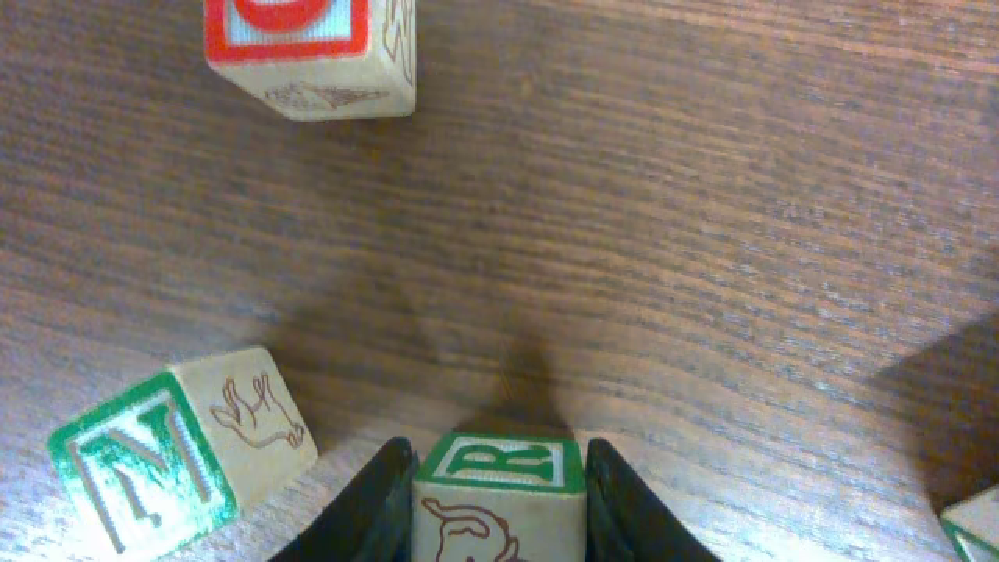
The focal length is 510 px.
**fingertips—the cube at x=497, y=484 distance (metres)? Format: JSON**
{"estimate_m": 0.013}

